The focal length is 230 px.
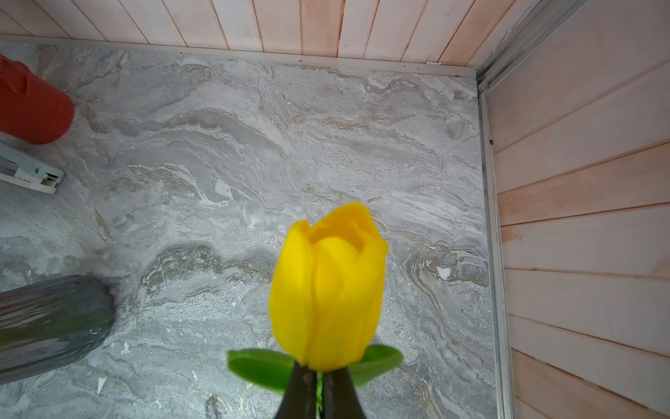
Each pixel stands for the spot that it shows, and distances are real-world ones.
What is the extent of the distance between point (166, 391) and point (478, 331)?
1.459 ft

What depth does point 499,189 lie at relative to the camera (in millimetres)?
425

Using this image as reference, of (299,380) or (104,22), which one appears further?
(104,22)

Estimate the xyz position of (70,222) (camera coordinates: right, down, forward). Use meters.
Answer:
(-0.381, 0.023, 0.355)

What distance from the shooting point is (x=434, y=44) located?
38.3cm

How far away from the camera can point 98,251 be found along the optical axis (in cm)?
34.8

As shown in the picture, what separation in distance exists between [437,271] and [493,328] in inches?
4.50

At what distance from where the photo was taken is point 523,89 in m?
0.38

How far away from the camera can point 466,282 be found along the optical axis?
0.35 meters

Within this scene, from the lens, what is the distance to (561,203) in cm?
31.9

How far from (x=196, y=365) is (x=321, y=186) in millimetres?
296

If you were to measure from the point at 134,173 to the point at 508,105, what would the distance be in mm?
635

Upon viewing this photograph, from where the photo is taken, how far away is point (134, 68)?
15.93 inches

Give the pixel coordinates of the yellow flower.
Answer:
[328, 286]

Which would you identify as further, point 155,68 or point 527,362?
point 155,68

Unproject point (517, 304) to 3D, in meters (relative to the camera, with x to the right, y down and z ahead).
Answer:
(0.320, 0.148, 0.380)

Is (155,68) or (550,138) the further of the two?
(155,68)

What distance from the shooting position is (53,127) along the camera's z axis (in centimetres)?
36.1
